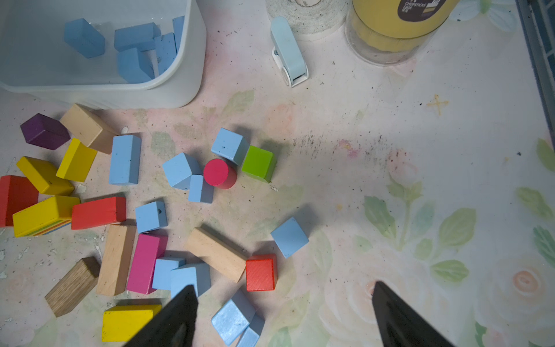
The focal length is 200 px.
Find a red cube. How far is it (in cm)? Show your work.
Location: (261, 264)
Opposite edges: (246, 273), (276, 272)
Apparent size = √((276 − 246)² + (273 − 272)²) = 30 px
Real size ≈ 3.2 cm
Depth = focal length × real size / apparent size = 200 × 3.2 / 30 = 21.3 cm
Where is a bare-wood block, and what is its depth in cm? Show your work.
Location: (79, 280)
Opposite edges: (64, 276), (85, 296)
Apparent size = √((85 − 64)² + (296 − 276)²) = 29 px
Real size ≈ 3.4 cm
Depth = focal length × real size / apparent size = 200 × 3.4 / 29 = 23.4 cm
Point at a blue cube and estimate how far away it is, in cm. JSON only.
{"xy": [81, 36], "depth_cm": 27.4}
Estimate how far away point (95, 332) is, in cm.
23.6
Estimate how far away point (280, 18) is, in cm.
22.9
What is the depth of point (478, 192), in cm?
22.7
